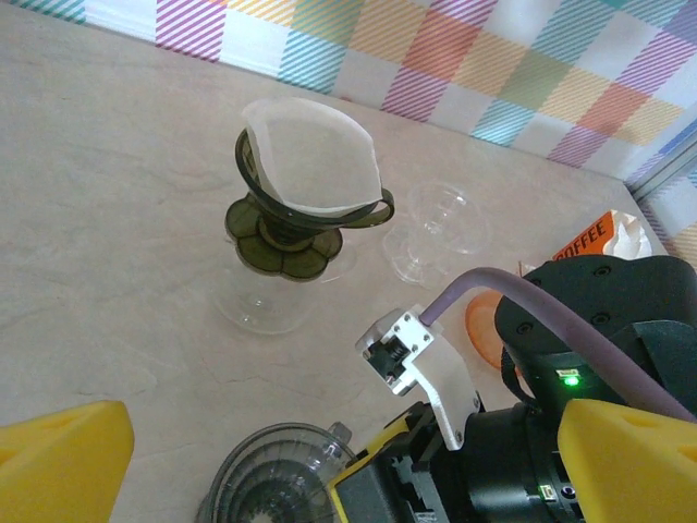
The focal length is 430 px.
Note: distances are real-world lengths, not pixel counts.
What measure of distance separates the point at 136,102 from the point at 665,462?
1.935 ft

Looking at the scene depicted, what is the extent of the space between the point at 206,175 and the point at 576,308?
1.403 ft

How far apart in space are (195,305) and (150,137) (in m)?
0.227

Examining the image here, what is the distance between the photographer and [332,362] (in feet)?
1.345

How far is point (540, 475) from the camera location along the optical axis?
0.592ft

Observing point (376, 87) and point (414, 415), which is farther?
point (376, 87)

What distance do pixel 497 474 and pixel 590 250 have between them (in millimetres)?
463

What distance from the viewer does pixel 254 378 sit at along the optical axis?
14.73 inches

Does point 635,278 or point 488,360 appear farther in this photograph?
point 488,360

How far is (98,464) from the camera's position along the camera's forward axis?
82mm

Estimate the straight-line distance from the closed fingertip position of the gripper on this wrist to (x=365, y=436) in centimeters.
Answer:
31.1

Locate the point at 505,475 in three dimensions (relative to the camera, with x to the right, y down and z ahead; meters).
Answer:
(0.075, 0.097, 0.193)

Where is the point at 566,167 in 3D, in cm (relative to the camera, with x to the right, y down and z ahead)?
(44.0, -18.7, 83.1)

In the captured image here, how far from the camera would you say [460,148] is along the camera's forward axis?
726 mm

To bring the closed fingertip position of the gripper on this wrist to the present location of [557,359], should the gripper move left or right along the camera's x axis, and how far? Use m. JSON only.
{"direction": "right", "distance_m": 0.074}

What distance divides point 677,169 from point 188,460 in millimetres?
982

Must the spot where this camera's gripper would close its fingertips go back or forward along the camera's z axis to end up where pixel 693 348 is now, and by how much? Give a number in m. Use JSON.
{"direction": "forward", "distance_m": 0.040}

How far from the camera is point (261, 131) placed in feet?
0.933

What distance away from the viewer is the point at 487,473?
0.658 ft

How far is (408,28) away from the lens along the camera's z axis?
60.8 centimetres

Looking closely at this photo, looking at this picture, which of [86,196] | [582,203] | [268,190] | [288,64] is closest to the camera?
[268,190]

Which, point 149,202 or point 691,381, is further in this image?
point 149,202

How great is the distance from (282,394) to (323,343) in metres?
0.067

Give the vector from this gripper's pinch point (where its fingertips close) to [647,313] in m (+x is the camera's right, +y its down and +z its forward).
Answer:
(0.100, -0.019, 0.047)

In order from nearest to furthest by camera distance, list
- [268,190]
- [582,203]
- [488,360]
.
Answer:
1. [268,190]
2. [488,360]
3. [582,203]

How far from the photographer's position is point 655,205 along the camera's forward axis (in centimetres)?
87.7

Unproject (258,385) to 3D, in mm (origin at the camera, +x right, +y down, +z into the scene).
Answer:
(-73, 106, 372)
